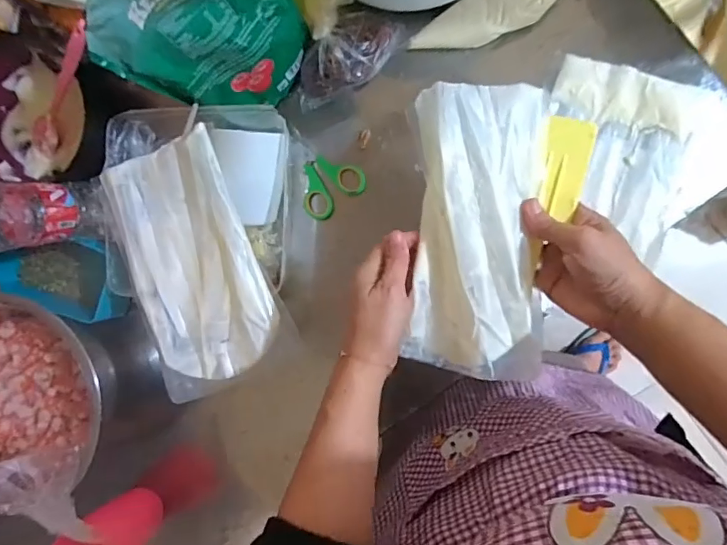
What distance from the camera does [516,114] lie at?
0.390 meters

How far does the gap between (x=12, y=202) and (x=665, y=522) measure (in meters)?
0.527

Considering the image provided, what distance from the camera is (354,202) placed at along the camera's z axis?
53.9cm

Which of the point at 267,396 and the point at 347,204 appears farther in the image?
the point at 267,396

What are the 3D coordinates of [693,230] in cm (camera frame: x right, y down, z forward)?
(79.9, -10.2, 119.3)

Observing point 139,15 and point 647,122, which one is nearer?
point 139,15

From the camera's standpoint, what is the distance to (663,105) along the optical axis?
1.594 feet

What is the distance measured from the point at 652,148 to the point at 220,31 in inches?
16.99

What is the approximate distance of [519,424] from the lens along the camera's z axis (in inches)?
16.90

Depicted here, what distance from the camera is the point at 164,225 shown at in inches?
19.03

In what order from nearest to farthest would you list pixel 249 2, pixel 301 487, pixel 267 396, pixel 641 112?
pixel 301 487
pixel 249 2
pixel 641 112
pixel 267 396

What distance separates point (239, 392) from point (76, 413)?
0.202m

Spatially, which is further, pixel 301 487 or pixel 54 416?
pixel 54 416

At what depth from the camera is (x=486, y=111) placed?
0.388m

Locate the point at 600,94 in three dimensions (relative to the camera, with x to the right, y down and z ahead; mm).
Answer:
(239, -180, 495)

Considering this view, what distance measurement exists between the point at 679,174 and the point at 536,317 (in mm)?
242

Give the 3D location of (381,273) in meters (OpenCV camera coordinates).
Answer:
(0.015, 0.001, 0.392)

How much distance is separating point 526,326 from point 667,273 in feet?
3.391

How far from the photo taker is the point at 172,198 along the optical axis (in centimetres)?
48.8

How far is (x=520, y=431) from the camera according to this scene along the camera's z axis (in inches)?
16.28

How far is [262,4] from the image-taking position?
43.0 centimetres

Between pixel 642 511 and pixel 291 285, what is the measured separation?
1.580 feet

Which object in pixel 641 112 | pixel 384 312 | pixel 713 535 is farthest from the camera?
pixel 641 112
